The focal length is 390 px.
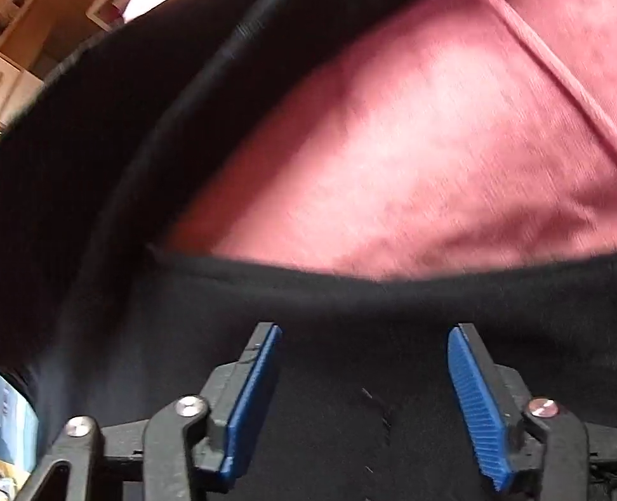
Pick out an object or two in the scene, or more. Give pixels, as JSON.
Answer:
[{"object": "black pants", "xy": [431, 356]}]

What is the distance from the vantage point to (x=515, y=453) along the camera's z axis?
6.9cm

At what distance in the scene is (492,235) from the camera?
0.540 ft

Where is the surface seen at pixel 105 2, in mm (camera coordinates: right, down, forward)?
(-985, -1093, 1367)

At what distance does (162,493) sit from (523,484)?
0.238ft

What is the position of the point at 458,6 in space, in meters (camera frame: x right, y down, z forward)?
(0.097, -0.166, 0.215)

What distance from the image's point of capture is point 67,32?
1633 mm

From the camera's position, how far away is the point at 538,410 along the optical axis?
76mm

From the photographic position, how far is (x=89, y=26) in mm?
1638

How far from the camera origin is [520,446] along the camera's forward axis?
0.232 ft

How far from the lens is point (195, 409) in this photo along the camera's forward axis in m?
0.088

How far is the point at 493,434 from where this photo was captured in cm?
7.7
